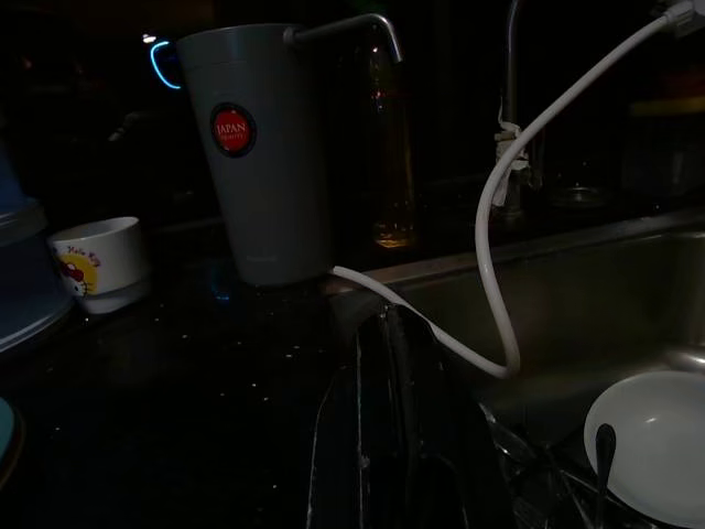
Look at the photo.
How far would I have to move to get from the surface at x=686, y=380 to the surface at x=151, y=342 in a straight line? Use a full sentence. A straight line from the surface at x=686, y=380 to the surface at x=151, y=342 would be 0.529 meters long.
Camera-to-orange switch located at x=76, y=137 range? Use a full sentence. I don't see the orange switch anywhere in the frame.
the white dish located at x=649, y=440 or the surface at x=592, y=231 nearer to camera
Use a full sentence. Out of the white dish located at x=649, y=440 and the surface at x=592, y=231, closest to the camera is the white dish located at x=649, y=440.
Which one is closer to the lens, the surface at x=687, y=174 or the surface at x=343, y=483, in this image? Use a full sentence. For the surface at x=687, y=174 versus the surface at x=343, y=483, closer to the camera is the surface at x=343, y=483.
